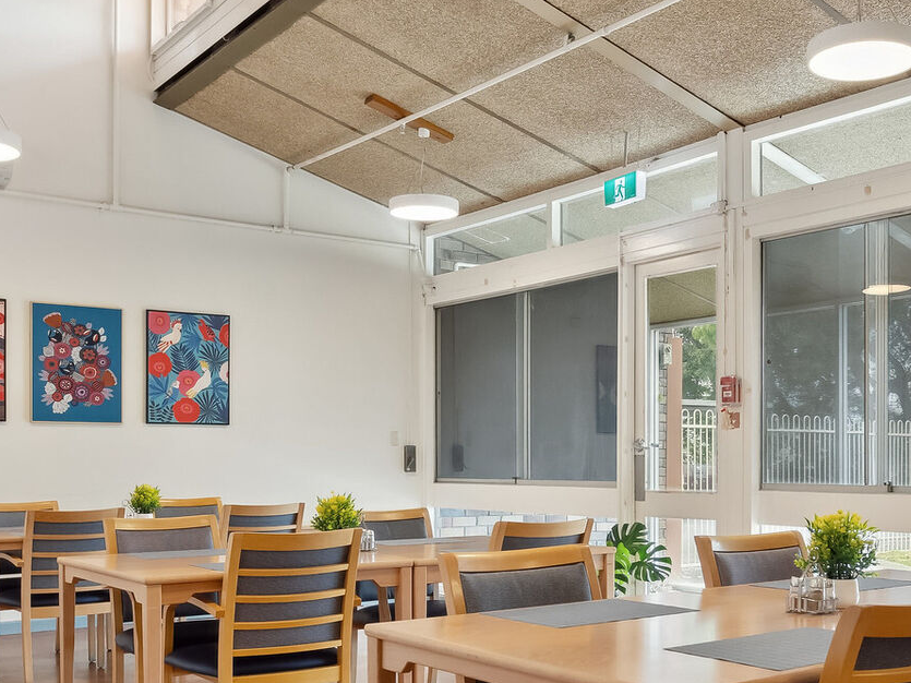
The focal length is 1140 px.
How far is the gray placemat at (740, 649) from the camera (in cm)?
234.0
